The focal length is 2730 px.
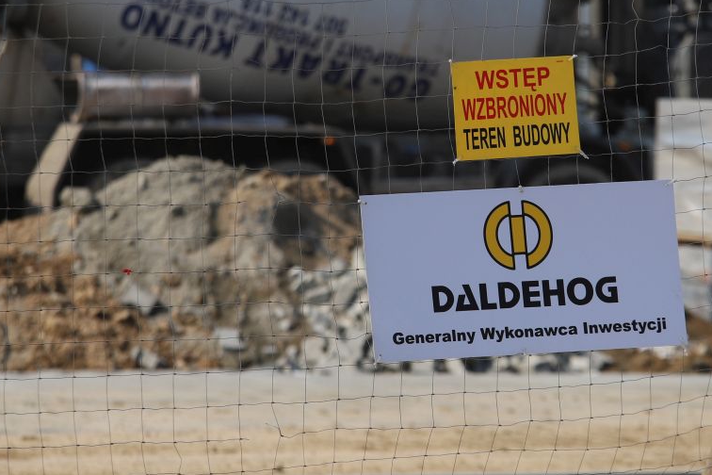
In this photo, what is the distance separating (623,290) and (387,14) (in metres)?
17.0

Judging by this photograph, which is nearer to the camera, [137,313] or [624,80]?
[137,313]

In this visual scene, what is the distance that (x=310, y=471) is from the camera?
15728 millimetres

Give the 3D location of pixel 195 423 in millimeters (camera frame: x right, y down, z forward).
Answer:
(-1098, 1272, 18762)

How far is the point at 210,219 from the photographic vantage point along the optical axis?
996 inches

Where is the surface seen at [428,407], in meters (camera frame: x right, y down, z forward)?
(0.53, 1.26, 20.27)

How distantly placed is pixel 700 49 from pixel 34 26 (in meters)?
8.13

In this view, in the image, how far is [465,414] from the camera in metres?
18.9

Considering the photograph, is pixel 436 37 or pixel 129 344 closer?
pixel 129 344

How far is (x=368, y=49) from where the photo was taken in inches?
1160

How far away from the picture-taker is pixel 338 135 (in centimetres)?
2860

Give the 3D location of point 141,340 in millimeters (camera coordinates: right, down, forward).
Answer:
(-1776, 854, 22715)

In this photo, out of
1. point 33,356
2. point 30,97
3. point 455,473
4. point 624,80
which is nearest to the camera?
point 455,473

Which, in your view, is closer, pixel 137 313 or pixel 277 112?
pixel 137 313

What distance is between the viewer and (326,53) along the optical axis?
95.1 feet

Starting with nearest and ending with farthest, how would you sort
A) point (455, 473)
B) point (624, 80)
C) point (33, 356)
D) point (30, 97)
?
point (455, 473) → point (33, 356) → point (30, 97) → point (624, 80)

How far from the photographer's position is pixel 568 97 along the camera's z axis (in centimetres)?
1039

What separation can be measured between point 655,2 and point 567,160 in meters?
3.92

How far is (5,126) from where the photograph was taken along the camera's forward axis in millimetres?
27939

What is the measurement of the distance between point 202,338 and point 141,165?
596cm

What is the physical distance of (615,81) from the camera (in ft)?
111

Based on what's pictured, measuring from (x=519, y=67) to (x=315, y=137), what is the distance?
48.3ft

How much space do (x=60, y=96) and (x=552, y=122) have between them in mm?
17314
